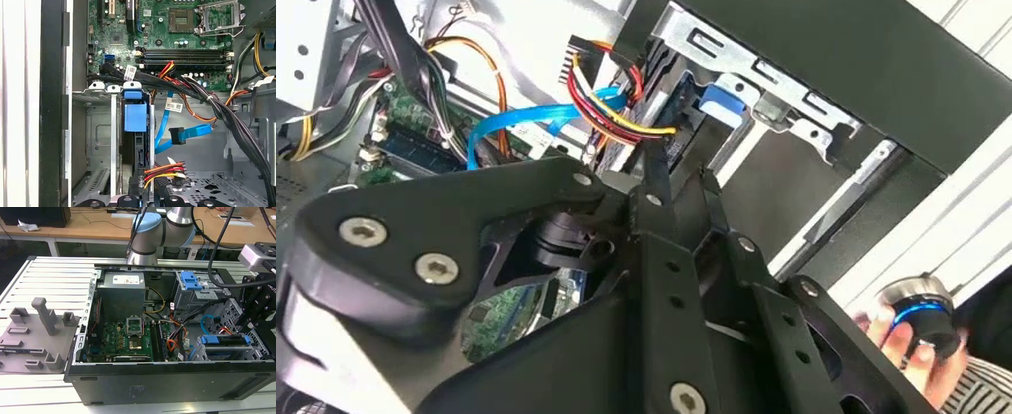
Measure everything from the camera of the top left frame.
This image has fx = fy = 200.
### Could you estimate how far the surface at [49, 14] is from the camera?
I'd say 17.6 centimeters.

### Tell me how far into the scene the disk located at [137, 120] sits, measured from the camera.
That's 19.0 centimeters.

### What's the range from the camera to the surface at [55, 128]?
It's roughly 17.1 centimeters from the lens.

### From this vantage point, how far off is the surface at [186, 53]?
Looks like 33.0 centimeters.

